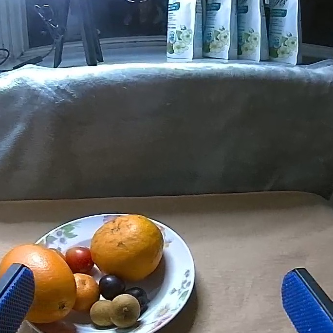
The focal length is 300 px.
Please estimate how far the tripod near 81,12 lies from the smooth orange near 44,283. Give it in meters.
Roughly 0.395 m.
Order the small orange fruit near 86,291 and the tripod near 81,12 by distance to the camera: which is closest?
The nearer one is the small orange fruit.
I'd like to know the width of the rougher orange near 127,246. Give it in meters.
Just about 0.072 m.
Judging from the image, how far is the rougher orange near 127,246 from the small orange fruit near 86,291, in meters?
The distance is about 0.058 m.
